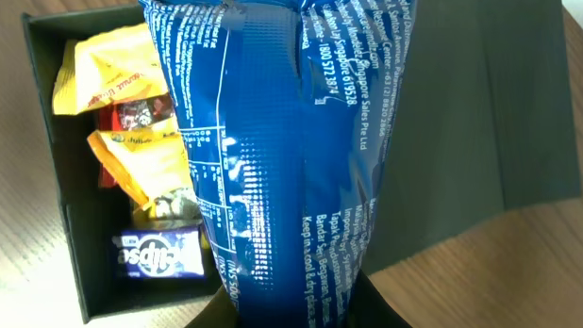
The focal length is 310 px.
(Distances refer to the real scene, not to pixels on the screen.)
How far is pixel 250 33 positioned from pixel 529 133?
32.7 centimetres

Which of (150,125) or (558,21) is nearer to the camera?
(150,125)

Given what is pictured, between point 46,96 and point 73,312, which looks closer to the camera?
point 46,96

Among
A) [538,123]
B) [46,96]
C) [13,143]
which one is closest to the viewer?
[46,96]

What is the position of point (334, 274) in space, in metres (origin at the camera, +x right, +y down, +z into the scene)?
(0.009, 0.022, 0.061)

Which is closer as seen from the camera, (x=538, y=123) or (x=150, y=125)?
(x=150, y=125)

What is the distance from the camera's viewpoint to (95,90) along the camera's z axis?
0.646 feet

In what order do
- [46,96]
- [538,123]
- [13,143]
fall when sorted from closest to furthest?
[46,96]
[13,143]
[538,123]

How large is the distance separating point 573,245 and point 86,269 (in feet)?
1.378

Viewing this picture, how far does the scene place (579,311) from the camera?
30.0cm

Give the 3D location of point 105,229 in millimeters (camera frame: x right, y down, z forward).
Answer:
(-135, 48, 221)

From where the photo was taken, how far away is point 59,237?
27.2cm

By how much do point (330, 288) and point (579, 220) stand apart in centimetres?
35.9

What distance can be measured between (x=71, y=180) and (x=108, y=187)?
0.025 m

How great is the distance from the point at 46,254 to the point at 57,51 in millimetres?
183

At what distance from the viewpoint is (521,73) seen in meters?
0.282

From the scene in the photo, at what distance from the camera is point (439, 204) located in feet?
0.940

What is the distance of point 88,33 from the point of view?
0.204 metres

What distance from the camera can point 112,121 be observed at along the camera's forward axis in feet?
0.729

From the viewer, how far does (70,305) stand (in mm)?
276

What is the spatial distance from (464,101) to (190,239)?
0.265 metres

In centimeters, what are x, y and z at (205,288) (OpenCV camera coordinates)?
(-6.0, 8.8, 21.5)

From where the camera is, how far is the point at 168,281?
22.9 cm
